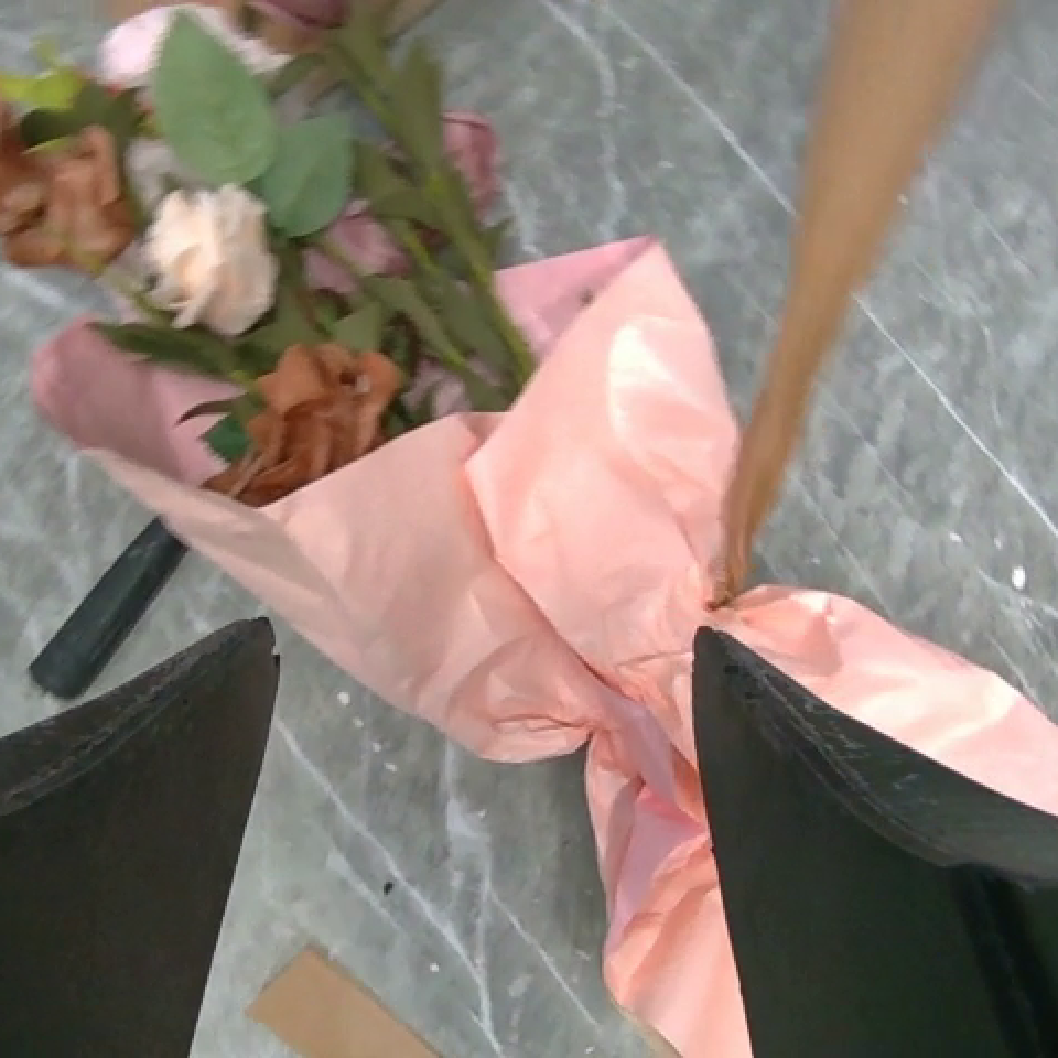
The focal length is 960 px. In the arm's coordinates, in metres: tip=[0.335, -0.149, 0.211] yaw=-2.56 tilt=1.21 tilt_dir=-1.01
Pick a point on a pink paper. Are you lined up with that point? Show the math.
Pink paper: at (486, 567)
Going straight down, the gripper lands at: (472, 751)
Offset right in the picture ≈ 0.003 m
Offset up in the picture ≈ 0.055 m
Picture right, in the arm's axes = (cos(yaw), sin(yaw)) = (cos(-2.56), sin(-2.56)) = (-0.836, -0.549)
Picture up, in the arm's axes = (-sin(yaw), cos(yaw)) = (0.549, -0.836)
Move = offset right × picture right + offset up × picture up = 0.003 × (-0.836, -0.549) + 0.055 × (0.549, -0.836) = (0.028, -0.048) m
Goal = tip + move = (0.335, -0.149) + (0.028, -0.048) = (0.363, -0.197) m
Length of the move = √(0.028² + (-0.048)²) = 0.056 m
Lined up (within 0.02 m)? 0.056 ≥ 0.02, so no
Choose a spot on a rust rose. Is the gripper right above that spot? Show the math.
Rust rose: at (331, 386)
Going straight down, the gripper lands at: (472, 751)
Offset right in the picture ≈ -0.045 m
Offset up in the picture ≈ 0.103 m
Picture right, in the arm's axes = (cos(yaw), sin(yaw)) = (cos(-2.56), sin(-2.56)) = (-0.836, -0.549)
Picture up, in the arm's axes = (-sin(yaw), cos(yaw)) = (0.549, -0.836)
Move = offset right × picture right + offset up × picture up = -0.045 × (-0.836, -0.549) + 0.103 × (0.549, -0.836) = (0.094, -0.061) m
Goal = tip + move = (0.335, -0.149) + (0.094, -0.061) = (0.429, -0.210) m
Length of the move = √(0.094² + (-0.061)²) = 0.112 m
Lined up (within 0.02 m)? 0.112 ≥ 0.02, so no
